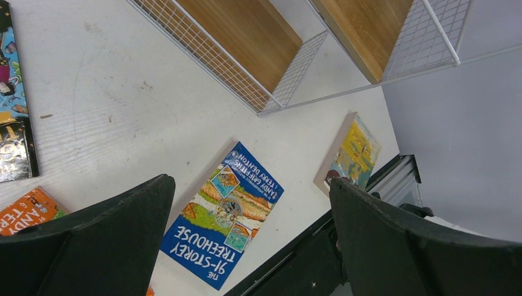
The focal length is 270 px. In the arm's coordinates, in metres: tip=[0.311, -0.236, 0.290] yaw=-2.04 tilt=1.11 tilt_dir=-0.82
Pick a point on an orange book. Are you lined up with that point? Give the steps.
Orange book: at (35, 209)
Spot straight below the gripper: (146, 179)
Error right in the picture ≈ -0.118 m
Error up in the picture ≈ -0.033 m
Picture right, in the arm's axes = (cos(yaw), sin(yaw)) = (cos(-2.04), sin(-2.04)) = (-0.452, -0.892)
Picture up, in the arm's axes = (-sin(yaw), cos(yaw)) = (0.892, -0.452)
Move = error right × picture right + error up × picture up = -0.118 × (-0.452, -0.892) + (-0.033) × (0.892, -0.452) = (0.024, 0.120) m
Goal = tip + move = (0.311, -0.236) + (0.024, 0.120) = (0.335, -0.116) m
Distance to move = √(0.024² + 0.120²) = 0.122 m
Lined up (within 0.02 m)? 0.122 ≥ 0.02, so no
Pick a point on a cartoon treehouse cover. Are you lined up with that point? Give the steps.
Cartoon treehouse cover: at (211, 234)
Spot straight below the gripper: (146, 179)
Error right in the picture ≈ 0.093 m
Error up in the picture ≈ -0.080 m
Picture right, in the arm's axes = (cos(yaw), sin(yaw)) = (cos(-2.04), sin(-2.04)) = (-0.452, -0.892)
Picture up, in the arm's axes = (-sin(yaw), cos(yaw)) = (0.892, -0.452)
Move = error right × picture right + error up × picture up = 0.093 × (-0.452, -0.892) + (-0.080) × (0.892, -0.452) = (-0.113, -0.047) m
Goal = tip + move = (0.311, -0.236) + (-0.113, -0.047) = (0.198, -0.283) m
Distance to move = √((-0.113)² + (-0.047)²) = 0.122 m
Lined up (within 0.02 m)? 0.122 ≥ 0.02, so no
